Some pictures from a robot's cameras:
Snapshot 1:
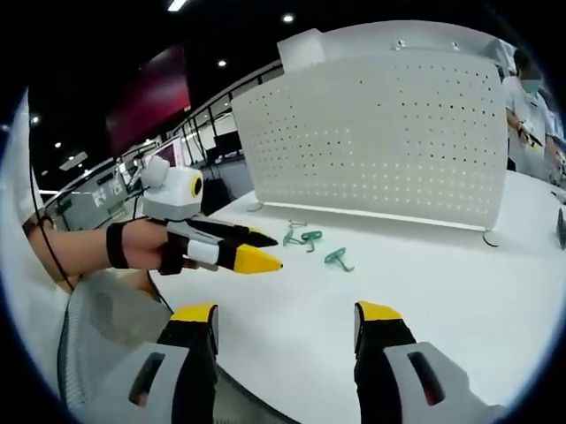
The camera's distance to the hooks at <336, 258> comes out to 31 centimetres.
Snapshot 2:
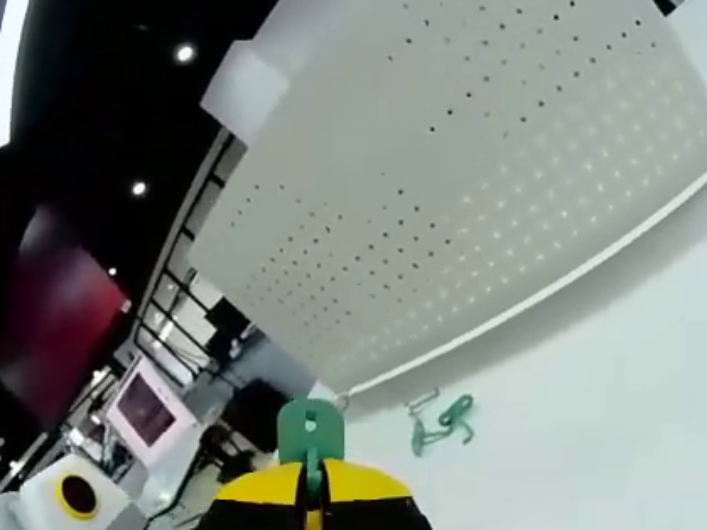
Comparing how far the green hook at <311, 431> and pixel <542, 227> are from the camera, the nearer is the green hook at <311, 431>.
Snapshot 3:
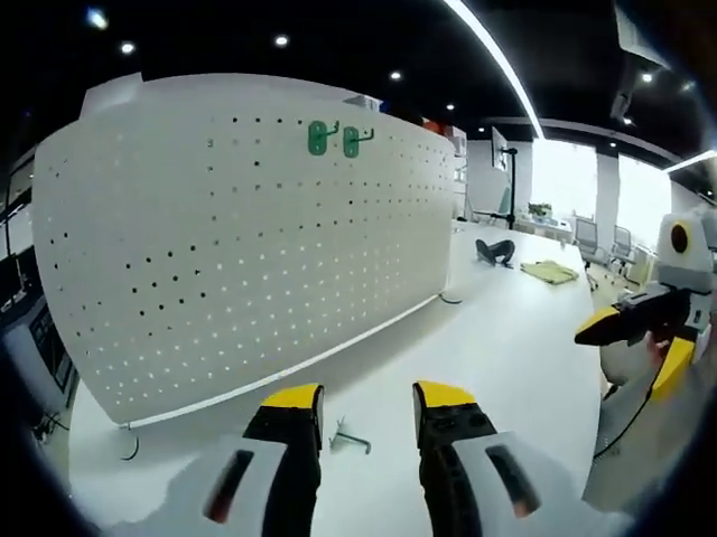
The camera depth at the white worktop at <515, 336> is 38 centimetres.
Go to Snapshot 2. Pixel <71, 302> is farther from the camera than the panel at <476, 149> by 27 centimetres.
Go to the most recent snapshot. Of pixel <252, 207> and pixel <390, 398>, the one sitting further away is pixel <390, 398>.
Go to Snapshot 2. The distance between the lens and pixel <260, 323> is 58 centimetres.
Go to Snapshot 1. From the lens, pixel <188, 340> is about 6 centimetres away.
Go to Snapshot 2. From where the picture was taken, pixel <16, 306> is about 60 centimetres away.
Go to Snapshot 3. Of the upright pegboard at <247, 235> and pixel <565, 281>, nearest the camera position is the upright pegboard at <247, 235>.
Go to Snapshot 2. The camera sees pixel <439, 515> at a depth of 25 centimetres.
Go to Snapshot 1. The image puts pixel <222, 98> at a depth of 403 centimetres.
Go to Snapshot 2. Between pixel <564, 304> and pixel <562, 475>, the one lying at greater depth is pixel <564, 304>.
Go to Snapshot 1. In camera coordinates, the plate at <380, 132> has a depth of 31 centimetres.
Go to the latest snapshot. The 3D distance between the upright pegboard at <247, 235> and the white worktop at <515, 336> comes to 48 centimetres.
